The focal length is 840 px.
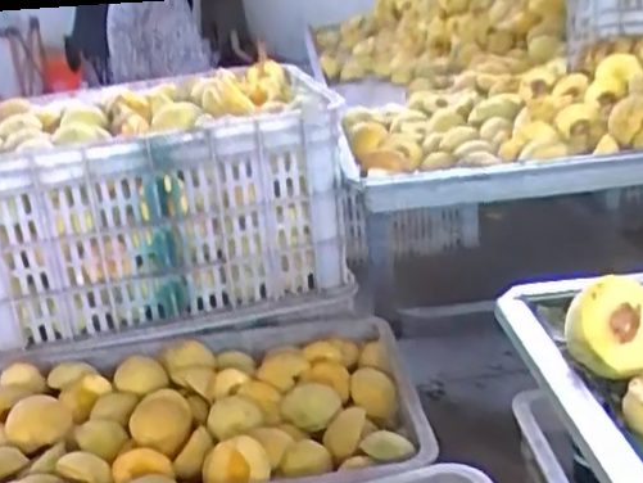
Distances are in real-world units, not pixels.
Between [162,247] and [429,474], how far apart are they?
19.96 inches

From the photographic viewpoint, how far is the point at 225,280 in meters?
1.165

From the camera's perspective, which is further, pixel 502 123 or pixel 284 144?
pixel 502 123

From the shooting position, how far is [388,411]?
0.958 m

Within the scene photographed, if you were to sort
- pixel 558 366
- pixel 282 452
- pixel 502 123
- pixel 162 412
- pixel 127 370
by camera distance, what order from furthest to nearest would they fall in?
pixel 502 123, pixel 127 370, pixel 162 412, pixel 282 452, pixel 558 366

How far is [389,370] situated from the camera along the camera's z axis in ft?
3.330

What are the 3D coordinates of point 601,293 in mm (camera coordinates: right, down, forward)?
(201, 37, 609)

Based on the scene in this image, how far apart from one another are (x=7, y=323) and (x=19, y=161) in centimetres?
21.8

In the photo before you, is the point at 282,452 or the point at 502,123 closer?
the point at 282,452

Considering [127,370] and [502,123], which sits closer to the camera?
[127,370]

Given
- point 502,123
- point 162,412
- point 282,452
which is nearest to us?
point 282,452

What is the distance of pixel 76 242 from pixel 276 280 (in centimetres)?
27.7

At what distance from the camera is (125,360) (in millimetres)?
1075

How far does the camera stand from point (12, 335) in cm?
110.5

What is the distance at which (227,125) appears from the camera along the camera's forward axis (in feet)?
3.564

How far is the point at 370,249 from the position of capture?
151.1cm

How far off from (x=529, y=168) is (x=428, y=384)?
19.48 inches

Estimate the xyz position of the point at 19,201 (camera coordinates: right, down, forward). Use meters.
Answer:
(-0.382, -0.051, 1.056)

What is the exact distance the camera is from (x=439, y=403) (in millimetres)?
1417

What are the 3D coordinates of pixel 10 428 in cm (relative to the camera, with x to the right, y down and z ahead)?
(-35.2, 21.2, 94.5)

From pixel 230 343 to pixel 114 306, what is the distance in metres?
0.165

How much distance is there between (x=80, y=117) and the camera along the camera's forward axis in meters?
1.179

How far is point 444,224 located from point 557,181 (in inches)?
30.77
